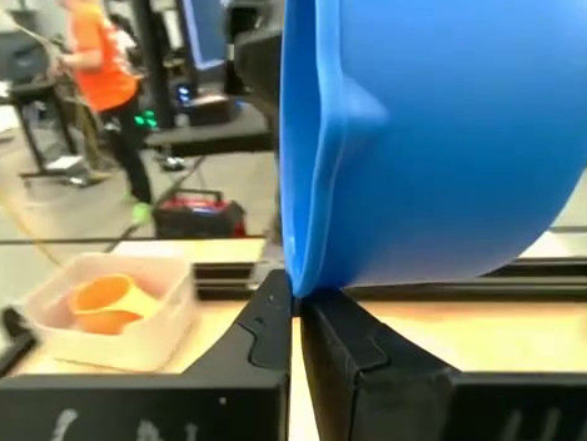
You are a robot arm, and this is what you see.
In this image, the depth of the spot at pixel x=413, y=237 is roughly 8.7 centimeters.
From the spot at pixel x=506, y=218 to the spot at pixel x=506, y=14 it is 3.8 centimeters.
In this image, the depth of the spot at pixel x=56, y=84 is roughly 378.1 centimeters.
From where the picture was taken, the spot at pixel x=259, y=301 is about 8.6 centimeters away.
